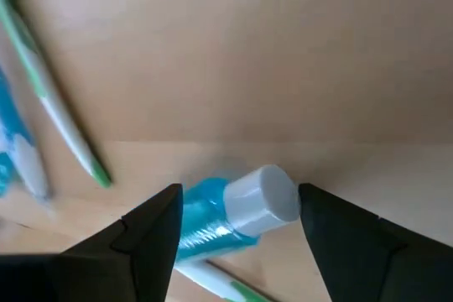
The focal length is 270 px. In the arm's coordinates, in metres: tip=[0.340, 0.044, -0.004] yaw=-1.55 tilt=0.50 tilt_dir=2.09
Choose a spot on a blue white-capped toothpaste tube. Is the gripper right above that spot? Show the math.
Blue white-capped toothpaste tube: pixel (236, 210)
Spot straight below the gripper: (244, 195)
Offset right in the picture ~ 0.001 m
Offset up in the picture ~ 0.002 m
Picture right, in the arm's axes = (cos(yaw), sin(yaw)) = (cos(-1.55), sin(-1.55)) = (0.021, -1.000)
Picture up, in the arm's axes = (-sin(yaw), cos(yaw)) = (1.000, 0.021)
Move = offset right * picture right + offset up * picture up = 0.001 * (0.021, -1.000) + 0.002 * (1.000, 0.021) = (0.002, -0.001) m
Goal = tip + move = (0.340, 0.044) + (0.002, -0.001) = (0.342, 0.043) m
Length of the move = sqrt(0.002**2 + (-0.001)**2) = 0.002 m
Lined up (within 0.02 m)? 0.002 < 0.02, so yes
